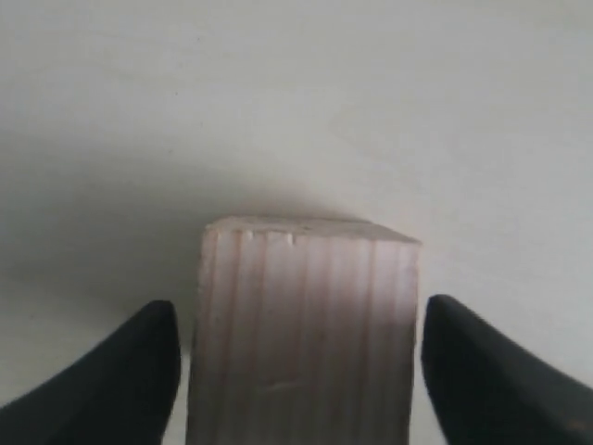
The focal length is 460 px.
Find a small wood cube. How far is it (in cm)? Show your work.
Pixel: (303, 351)
Endpoints: (196, 330), (414, 336)
Apparent size = sqrt((414 - 196)^2 + (336 - 330)^2) = 218 px
Actual size: about 4.8 cm
Depth = focal length * actual size / apparent size = 460 * 4.8 / 218 = 10.1 cm
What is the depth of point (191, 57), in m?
0.150
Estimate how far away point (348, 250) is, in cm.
10.2
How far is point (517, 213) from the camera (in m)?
0.152
